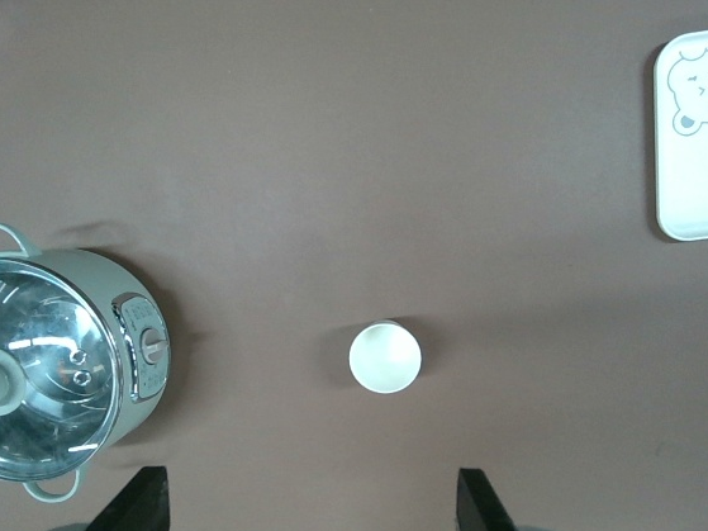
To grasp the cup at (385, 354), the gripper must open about 7.6 cm.
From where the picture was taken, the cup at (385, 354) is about 52.4 cm away.
